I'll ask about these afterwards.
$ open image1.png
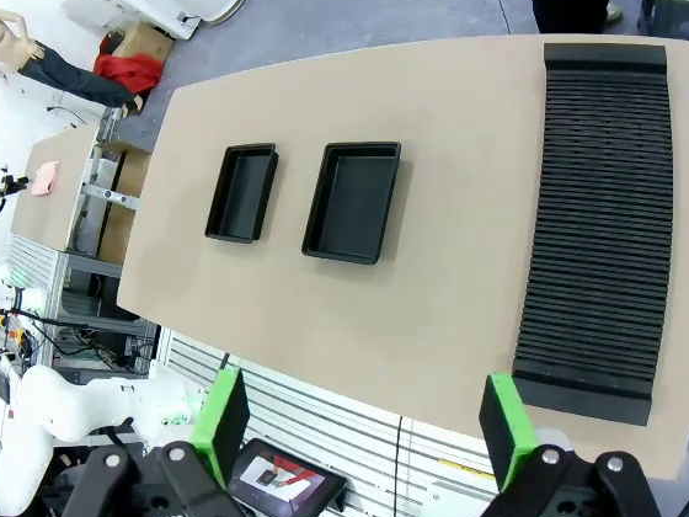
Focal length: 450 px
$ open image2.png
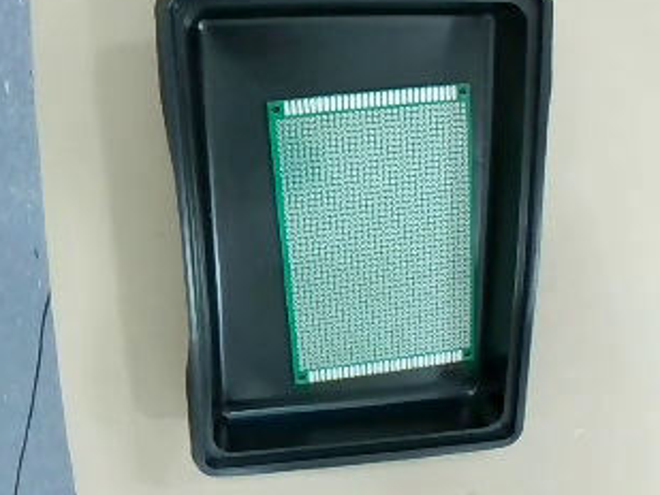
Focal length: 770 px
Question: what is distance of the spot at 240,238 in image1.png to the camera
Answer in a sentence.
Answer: The depth is 30.8 inches.

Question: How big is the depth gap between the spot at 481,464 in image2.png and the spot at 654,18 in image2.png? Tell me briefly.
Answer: About 2.0 inches further away.

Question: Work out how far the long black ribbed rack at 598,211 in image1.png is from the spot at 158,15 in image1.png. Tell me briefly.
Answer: About 117.7 inches apart.

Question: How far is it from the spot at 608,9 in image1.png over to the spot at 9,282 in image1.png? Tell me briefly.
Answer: ~128.2 inches

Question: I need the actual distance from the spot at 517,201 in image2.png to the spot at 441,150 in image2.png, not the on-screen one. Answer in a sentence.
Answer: I'd say 1.5 inches.

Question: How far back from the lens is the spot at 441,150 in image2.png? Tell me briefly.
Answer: 11.9 inches, roughly.

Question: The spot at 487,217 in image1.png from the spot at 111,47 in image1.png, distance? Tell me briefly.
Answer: Roughly 126.8 inches.

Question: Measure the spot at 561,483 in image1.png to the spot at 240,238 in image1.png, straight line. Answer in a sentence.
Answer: It's about 29.3 inches.

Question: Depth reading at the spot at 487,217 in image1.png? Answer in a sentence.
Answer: It's 22.7 inches away.

